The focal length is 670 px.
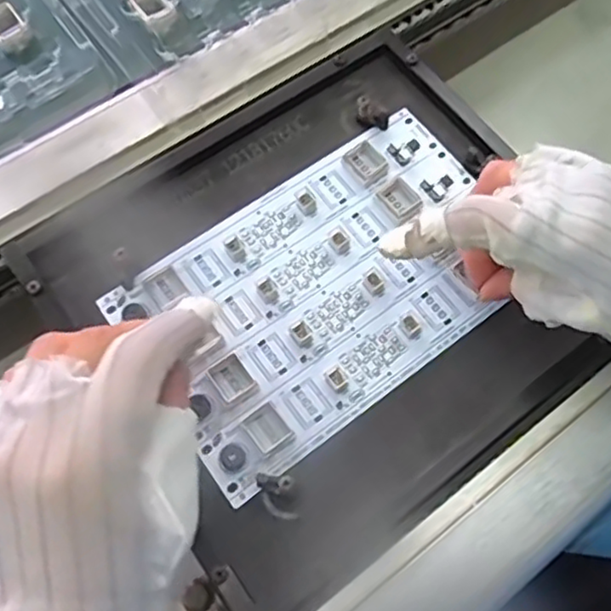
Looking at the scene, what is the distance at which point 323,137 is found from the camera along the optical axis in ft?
1.297

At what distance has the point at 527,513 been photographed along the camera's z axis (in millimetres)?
304

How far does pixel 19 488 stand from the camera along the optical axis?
0.719ft

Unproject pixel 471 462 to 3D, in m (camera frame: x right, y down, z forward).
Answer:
(0.094, 0.088, 0.378)

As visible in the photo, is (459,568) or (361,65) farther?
(361,65)

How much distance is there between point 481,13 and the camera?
47.6 centimetres

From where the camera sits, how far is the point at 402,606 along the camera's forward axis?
0.302 meters

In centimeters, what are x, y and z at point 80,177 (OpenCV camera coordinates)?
(-12.6, -7.2, 38.4)

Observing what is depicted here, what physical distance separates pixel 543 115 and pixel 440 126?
237 millimetres

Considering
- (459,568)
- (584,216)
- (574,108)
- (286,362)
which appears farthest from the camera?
(574,108)

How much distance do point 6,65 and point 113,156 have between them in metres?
0.082

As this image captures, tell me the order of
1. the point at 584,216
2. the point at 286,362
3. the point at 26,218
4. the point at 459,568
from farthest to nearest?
the point at 26,218 → the point at 286,362 → the point at 459,568 → the point at 584,216

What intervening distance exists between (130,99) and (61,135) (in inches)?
1.74

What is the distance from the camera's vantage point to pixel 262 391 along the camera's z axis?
338 mm

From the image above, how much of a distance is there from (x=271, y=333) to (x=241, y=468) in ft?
0.227

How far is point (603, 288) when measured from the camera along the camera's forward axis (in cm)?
26.5

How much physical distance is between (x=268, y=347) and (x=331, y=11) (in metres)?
0.212

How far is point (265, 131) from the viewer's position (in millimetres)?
397

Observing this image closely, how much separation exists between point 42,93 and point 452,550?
32.8 centimetres

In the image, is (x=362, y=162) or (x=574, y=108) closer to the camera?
(x=362, y=162)

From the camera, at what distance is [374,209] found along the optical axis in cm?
37.5

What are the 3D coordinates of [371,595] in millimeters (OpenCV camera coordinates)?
(30, 129, 303)
